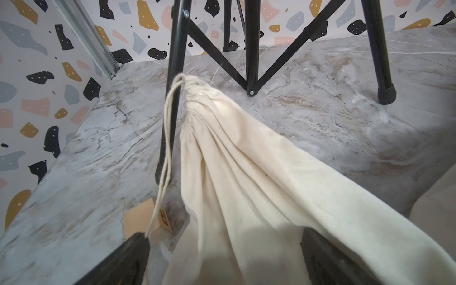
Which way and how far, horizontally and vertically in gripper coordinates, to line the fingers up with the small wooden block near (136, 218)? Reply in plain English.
The alignment correction needed for the small wooden block near (136, 218) in the gripper frame is 82 millimeters to the left and 32 millimeters down.
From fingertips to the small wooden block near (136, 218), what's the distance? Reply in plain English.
The small wooden block near (136, 218) lies roughly 97 millimeters from the fingertips.
